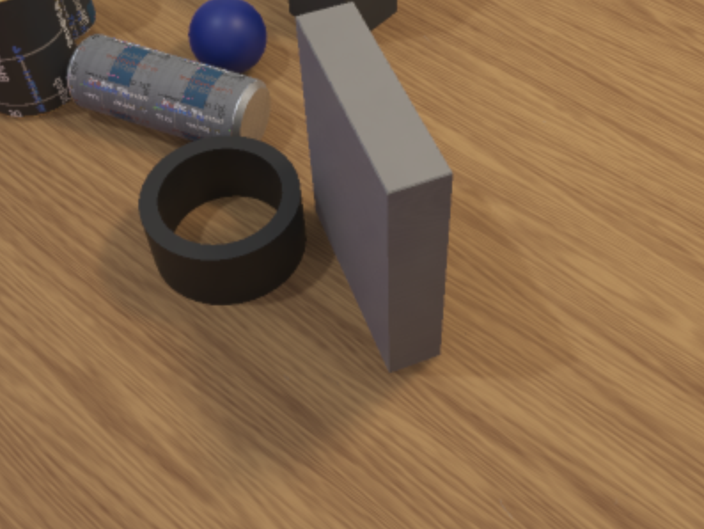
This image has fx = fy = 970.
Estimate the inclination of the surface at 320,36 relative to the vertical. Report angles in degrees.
89
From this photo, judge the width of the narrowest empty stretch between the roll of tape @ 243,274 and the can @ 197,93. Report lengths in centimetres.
1.1
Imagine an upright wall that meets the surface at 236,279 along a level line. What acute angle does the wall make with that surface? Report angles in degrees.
0
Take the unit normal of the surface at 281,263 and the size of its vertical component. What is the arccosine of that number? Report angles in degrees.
90
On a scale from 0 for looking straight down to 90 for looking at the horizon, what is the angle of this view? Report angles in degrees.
35
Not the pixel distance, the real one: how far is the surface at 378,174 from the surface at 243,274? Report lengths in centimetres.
16.5
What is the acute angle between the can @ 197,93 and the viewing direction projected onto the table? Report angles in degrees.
64
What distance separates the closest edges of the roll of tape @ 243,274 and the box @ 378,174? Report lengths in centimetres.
1.0
